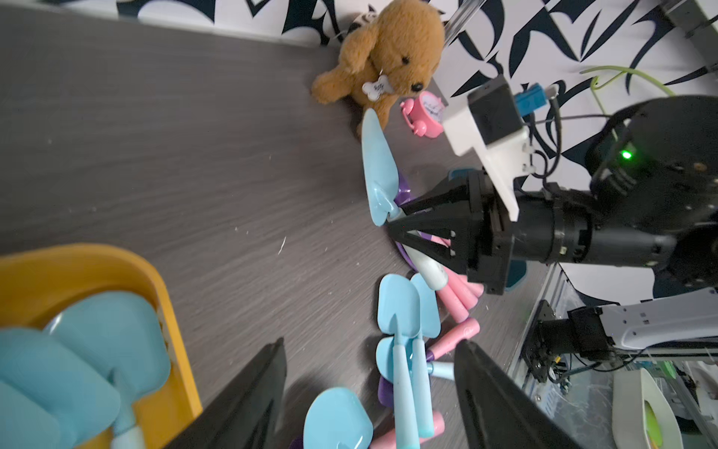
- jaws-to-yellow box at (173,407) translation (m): left 0.16 / down 0.13 / forward 0.05
